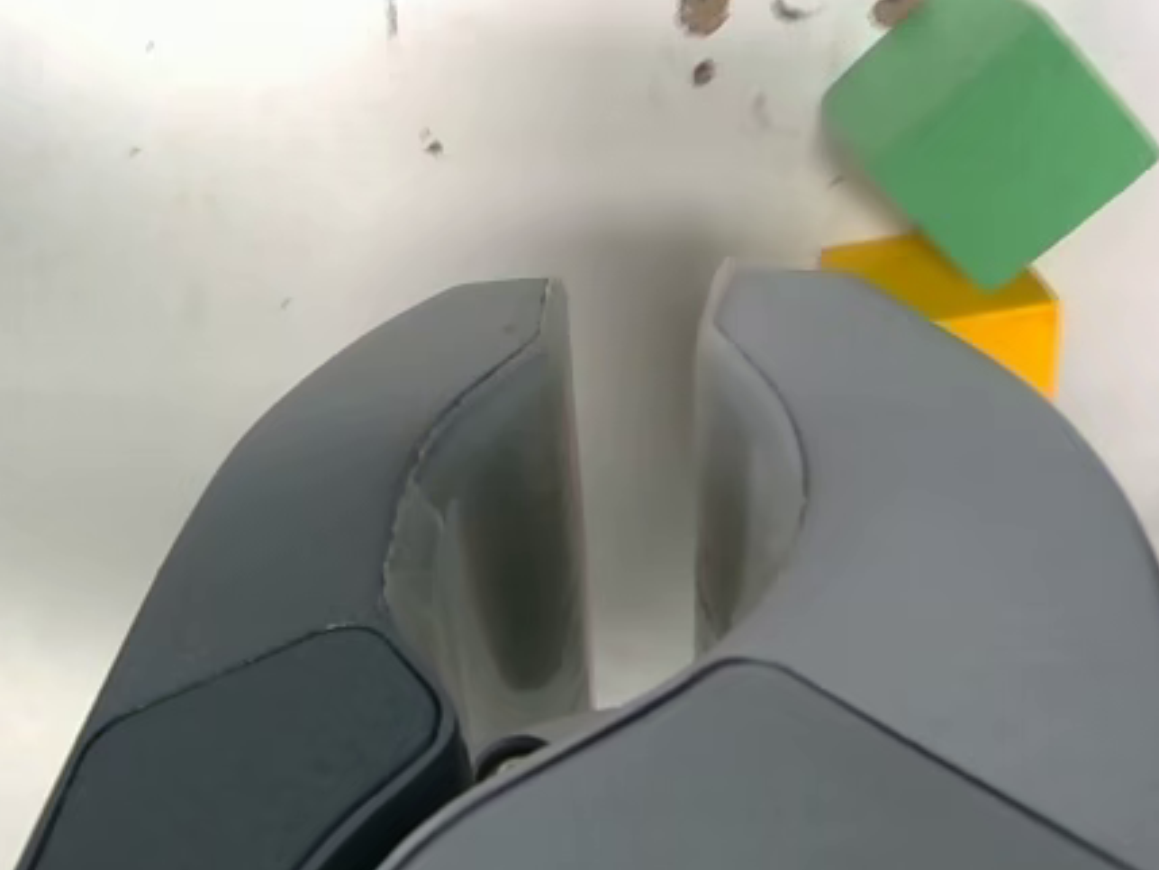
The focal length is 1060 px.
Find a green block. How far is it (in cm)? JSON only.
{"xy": [973, 114], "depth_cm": 18.8}
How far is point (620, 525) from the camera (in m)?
0.29
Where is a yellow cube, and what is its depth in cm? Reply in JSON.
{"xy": [1009, 320], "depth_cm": 21.8}
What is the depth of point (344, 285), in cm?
25.2
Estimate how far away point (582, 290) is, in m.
0.25
